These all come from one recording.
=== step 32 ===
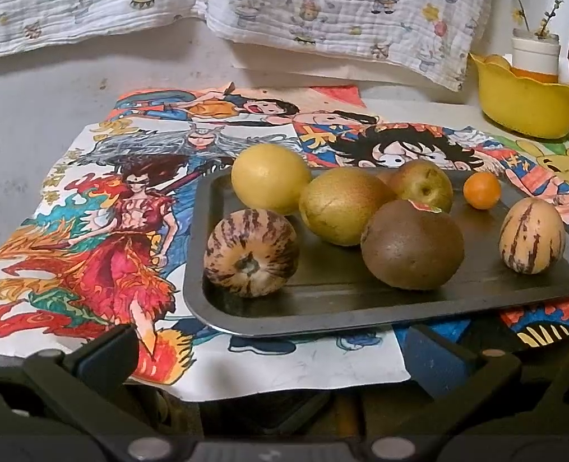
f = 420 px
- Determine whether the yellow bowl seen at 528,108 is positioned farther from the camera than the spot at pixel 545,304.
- Yes
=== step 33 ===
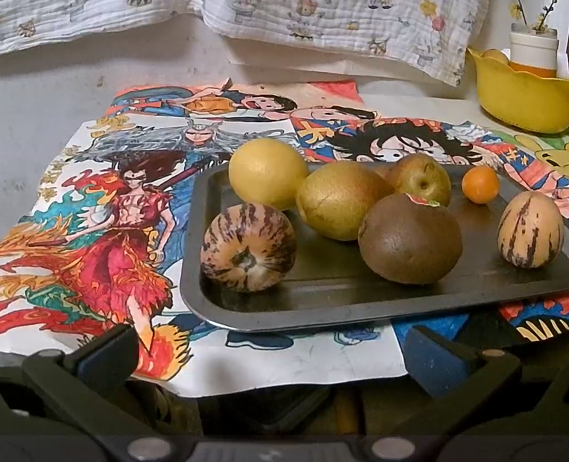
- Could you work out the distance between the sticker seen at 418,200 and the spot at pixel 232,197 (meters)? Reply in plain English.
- The sticker seen at 418,200 and the spot at pixel 232,197 sit about 0.155 metres from each other.
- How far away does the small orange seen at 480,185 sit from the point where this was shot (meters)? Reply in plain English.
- The camera sees the small orange seen at 480,185 at a depth of 0.333 metres.
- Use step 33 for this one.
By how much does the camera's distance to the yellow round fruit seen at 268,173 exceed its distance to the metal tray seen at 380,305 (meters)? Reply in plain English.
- The camera's distance to the yellow round fruit seen at 268,173 is greater than its distance to the metal tray seen at 380,305 by 0.080 metres.
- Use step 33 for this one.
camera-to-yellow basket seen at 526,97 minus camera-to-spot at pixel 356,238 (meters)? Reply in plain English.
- The yellow basket seen at 526,97 is farther from the camera than the spot at pixel 356,238 by 0.235 metres.
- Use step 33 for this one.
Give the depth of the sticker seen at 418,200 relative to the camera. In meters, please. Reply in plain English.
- The camera's distance to the sticker seen at 418,200 comes out to 0.234 metres.
